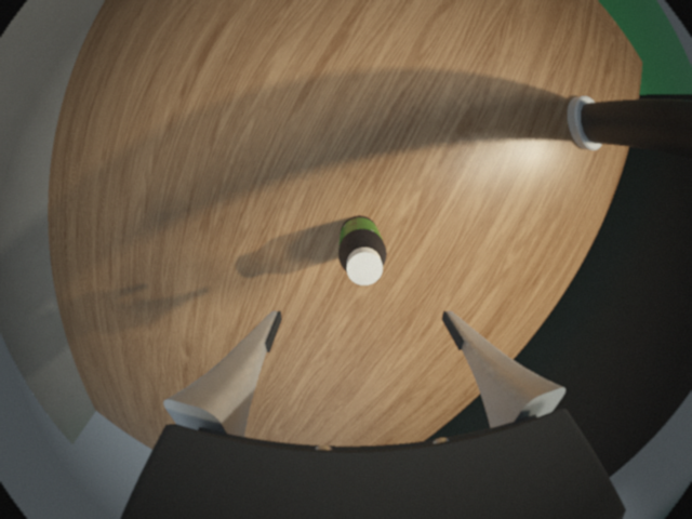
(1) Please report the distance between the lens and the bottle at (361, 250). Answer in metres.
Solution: 0.216m
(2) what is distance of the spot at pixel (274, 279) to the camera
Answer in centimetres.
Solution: 34.4cm
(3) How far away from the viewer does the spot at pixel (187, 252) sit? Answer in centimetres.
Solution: 33.0cm
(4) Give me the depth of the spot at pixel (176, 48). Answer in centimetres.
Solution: 21.7cm
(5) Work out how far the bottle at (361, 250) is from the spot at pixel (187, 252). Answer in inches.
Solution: 10.8in
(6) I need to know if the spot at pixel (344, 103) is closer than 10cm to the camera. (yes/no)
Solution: no
